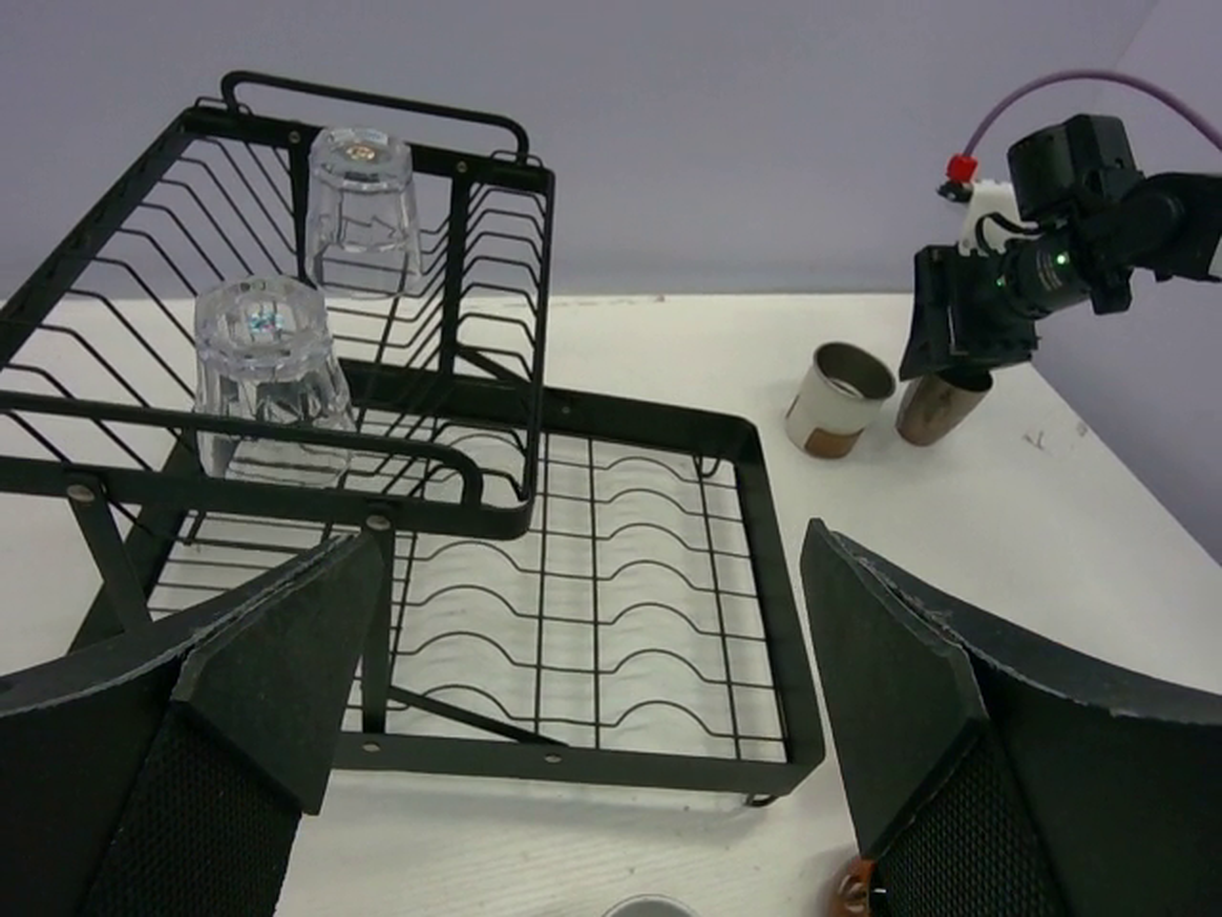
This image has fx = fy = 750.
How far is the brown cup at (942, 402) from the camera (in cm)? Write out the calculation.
Real size ~ 5.8 cm
Edges: (918, 378), (962, 421)
Apparent size = sqrt((962 - 918)**2 + (421 - 378)**2) = 62 px
Depth = focal length * real size / apparent size = 750 * 5.8 / 62 = 70.2 cm
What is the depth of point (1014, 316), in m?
0.571
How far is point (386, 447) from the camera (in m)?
0.234
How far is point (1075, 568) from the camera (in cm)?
67.3
